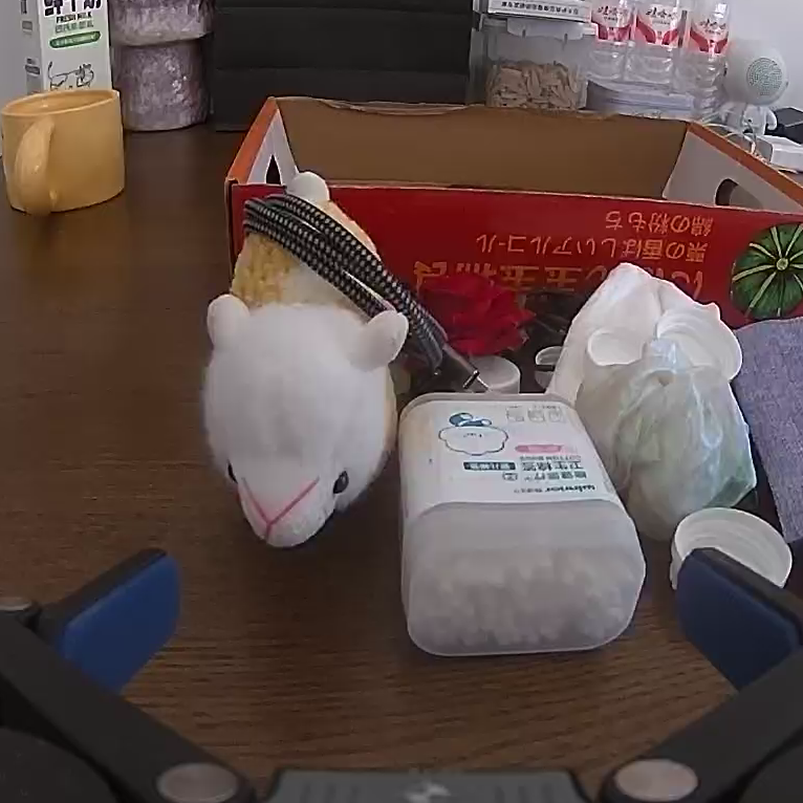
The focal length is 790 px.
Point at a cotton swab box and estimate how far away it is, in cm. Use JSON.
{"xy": [508, 523], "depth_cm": 20.5}
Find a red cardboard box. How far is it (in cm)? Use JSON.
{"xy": [540, 251], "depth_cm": 37.7}
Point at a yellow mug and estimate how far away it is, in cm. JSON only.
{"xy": [63, 151], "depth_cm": 50.0}
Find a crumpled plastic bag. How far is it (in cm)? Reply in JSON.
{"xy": [666, 397], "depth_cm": 24.7}
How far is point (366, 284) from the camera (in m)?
0.244
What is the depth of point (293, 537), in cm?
18.9
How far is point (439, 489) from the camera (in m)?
0.215
